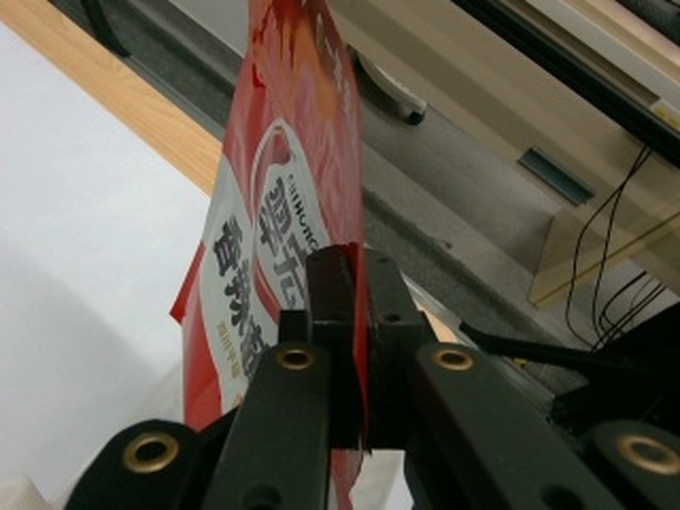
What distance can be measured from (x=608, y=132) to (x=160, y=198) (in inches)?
45.89

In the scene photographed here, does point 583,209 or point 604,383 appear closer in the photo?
point 604,383

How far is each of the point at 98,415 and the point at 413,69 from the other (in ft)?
4.21

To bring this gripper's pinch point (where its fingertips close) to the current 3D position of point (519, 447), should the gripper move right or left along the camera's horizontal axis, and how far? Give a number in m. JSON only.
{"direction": "right", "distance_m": 0.020}

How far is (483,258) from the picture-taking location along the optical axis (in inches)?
62.88

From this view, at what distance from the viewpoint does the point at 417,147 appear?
1813 millimetres

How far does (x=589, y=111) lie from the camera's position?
1183 mm

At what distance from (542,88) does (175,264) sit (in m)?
1.13

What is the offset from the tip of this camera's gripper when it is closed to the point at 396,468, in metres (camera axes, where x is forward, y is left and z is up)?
(0.172, -0.034, -0.124)

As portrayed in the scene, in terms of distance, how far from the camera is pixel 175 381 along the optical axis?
0.33m

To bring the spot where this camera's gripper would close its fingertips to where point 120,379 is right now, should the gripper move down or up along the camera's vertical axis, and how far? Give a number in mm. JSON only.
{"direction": "down", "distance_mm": 82}

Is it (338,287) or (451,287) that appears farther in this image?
(451,287)

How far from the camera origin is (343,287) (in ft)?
0.29

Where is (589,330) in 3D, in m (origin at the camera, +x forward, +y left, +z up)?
(1.553, -0.805, -0.244)

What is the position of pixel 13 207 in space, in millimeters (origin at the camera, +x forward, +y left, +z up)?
(350, 262, 39)

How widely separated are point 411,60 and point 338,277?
1.38m

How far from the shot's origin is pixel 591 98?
0.87 metres

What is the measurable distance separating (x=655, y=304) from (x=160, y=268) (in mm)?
1606

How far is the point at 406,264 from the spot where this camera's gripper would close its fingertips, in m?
1.32

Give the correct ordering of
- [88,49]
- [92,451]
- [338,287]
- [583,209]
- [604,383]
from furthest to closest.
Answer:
[583,209], [604,383], [88,49], [92,451], [338,287]

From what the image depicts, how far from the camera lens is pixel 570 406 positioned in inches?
50.85

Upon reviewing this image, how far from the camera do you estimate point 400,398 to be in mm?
78

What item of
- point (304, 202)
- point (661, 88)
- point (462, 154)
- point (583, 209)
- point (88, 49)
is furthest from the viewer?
point (462, 154)

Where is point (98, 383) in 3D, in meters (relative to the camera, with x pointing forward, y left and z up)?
(0.308, 0.168, -0.089)

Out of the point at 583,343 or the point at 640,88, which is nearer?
the point at 640,88

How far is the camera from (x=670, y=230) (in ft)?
4.10

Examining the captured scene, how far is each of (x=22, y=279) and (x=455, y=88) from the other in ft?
4.06
